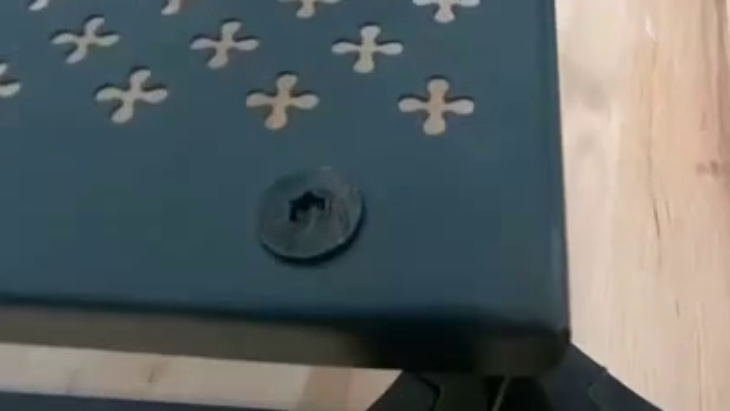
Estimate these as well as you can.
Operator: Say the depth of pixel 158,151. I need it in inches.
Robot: 3.0
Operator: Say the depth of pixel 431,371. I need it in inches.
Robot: 2.7
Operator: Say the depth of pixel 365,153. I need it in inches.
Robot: 2.9
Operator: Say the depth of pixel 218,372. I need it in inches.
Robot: 7.4
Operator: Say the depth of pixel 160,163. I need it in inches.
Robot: 3.0
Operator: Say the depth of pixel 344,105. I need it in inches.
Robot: 3.0
